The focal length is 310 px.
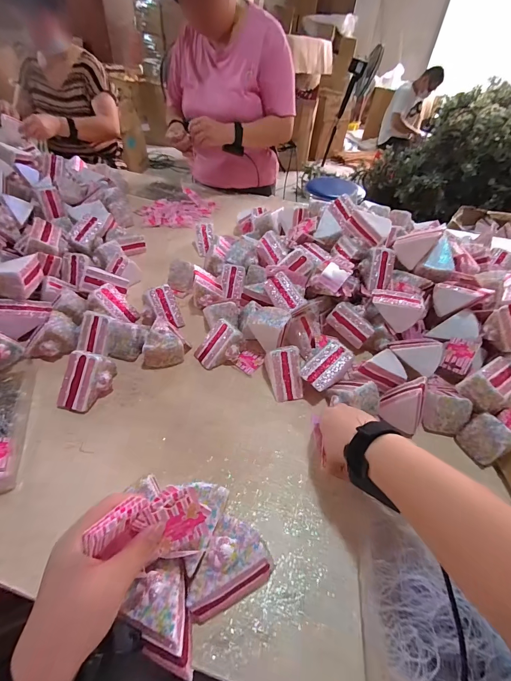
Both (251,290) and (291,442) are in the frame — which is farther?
(251,290)

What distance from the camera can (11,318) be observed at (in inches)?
21.88

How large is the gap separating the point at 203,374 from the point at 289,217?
495 mm

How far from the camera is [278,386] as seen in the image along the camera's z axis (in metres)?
0.523

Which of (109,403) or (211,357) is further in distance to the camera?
(211,357)

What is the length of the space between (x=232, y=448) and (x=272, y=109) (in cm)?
106.6

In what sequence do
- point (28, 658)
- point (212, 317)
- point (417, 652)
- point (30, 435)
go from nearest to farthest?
point (28, 658) < point (417, 652) < point (30, 435) < point (212, 317)

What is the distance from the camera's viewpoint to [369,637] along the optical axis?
1.062 feet

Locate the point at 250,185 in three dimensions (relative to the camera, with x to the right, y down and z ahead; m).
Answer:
(-0.020, -0.582, 1.168)

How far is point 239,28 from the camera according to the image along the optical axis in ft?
3.110

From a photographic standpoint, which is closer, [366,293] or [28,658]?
[28,658]

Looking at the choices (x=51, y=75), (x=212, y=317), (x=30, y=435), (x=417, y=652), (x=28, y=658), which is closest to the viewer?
(x=28, y=658)

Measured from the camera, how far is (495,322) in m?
0.543

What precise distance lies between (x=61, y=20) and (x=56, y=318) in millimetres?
1354

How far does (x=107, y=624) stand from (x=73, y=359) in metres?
0.353

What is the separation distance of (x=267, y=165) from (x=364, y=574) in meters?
1.225

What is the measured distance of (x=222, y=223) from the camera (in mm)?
993

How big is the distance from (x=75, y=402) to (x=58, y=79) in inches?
57.57

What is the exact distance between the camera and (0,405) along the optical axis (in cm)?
46.7

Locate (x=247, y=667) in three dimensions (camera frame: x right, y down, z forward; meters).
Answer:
(-0.007, 0.322, 0.306)

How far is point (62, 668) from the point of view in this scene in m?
0.204

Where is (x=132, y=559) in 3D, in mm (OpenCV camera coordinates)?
(-95, 170, 241)

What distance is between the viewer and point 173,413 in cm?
50.4
